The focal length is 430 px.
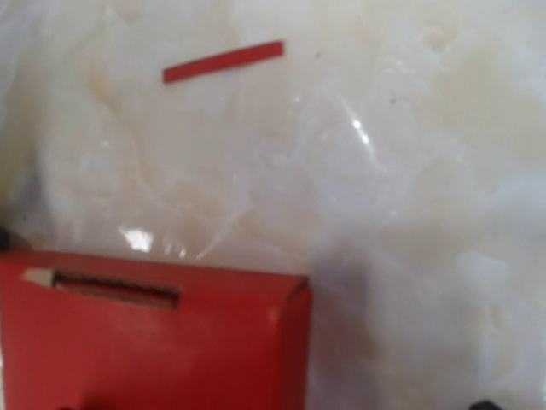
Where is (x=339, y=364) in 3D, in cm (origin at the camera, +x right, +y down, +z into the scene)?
(1.8, 3.9, 10.4)

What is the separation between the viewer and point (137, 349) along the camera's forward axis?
0.09 m

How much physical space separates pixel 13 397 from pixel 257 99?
104mm

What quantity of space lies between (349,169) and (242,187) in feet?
0.09

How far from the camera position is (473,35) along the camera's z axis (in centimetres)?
9.5

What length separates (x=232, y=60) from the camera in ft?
0.37

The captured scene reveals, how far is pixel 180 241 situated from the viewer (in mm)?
116

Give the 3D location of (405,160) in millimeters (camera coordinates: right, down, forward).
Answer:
(32, -11, 100)

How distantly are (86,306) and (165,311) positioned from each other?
0.071 ft

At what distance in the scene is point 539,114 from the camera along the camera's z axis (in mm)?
91

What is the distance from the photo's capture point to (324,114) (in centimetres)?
10.5

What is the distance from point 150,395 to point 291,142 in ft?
0.22

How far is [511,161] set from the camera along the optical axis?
0.09 meters

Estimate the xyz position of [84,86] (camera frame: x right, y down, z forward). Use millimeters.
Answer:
(-57, -37, 126)

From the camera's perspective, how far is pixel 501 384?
9.3 centimetres

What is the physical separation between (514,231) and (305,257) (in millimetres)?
50

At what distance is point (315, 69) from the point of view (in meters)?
0.11

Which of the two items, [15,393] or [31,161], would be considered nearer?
[15,393]

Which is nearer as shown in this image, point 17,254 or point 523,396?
point 523,396

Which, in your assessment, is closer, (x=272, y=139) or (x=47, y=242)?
(x=272, y=139)

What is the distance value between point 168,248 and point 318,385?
0.177 feet
